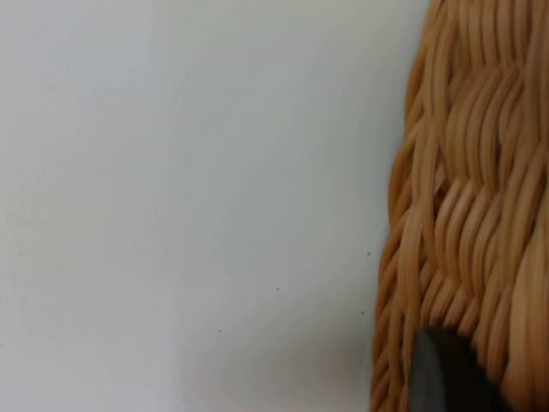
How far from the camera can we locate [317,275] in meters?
0.159

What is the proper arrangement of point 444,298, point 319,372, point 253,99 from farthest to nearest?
point 319,372 > point 253,99 > point 444,298

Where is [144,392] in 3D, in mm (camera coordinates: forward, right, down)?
(151, -38, 50)

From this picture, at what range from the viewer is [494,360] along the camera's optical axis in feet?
0.314

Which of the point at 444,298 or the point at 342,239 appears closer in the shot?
the point at 444,298

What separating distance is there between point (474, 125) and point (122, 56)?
78 millimetres

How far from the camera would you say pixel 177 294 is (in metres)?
0.145

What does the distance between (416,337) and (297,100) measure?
68 millimetres

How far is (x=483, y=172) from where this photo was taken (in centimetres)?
10.5

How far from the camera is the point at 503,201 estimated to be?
0.098 metres

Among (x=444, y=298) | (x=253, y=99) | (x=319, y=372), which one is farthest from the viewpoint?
(x=319, y=372)

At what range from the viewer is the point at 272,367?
0.538 feet

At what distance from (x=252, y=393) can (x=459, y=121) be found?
0.103 metres

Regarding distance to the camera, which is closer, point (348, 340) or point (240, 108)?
point (240, 108)

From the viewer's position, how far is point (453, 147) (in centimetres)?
11.3

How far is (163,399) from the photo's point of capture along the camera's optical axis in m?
0.154

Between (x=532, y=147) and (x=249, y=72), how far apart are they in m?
0.072

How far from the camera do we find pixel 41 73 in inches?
4.51

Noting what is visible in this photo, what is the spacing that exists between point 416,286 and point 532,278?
38 millimetres

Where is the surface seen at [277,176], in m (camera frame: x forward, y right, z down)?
(0.146, 0.000, -0.011)

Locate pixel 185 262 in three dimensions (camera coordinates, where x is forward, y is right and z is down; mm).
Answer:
(143, -25, 13)
